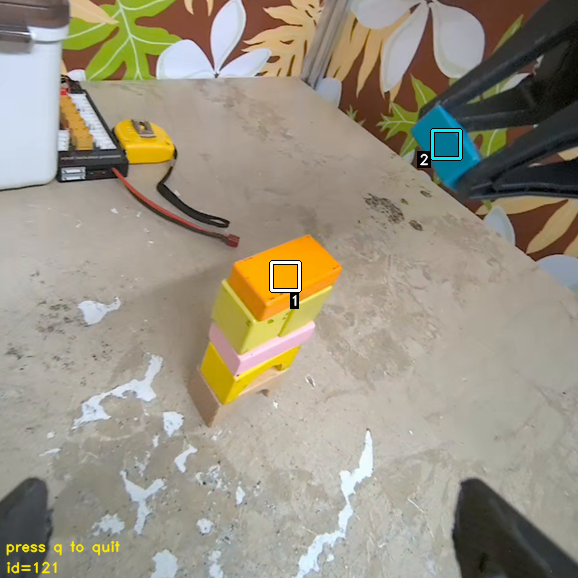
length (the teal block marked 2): 30 mm
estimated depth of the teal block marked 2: 172 mm
